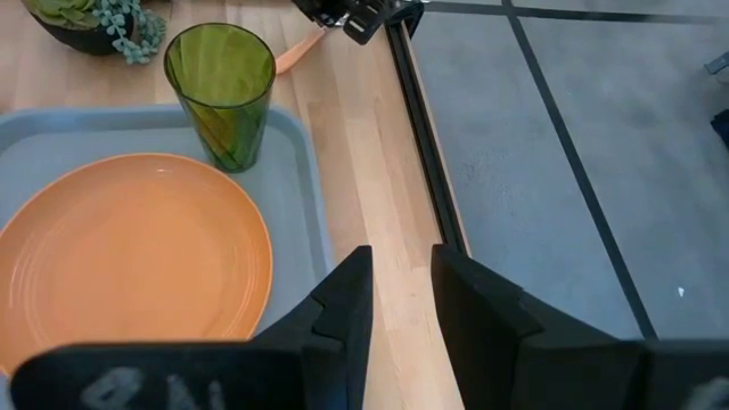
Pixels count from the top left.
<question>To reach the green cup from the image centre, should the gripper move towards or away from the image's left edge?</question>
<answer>Towards.</answer>
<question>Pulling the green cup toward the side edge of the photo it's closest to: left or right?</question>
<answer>Left.</answer>
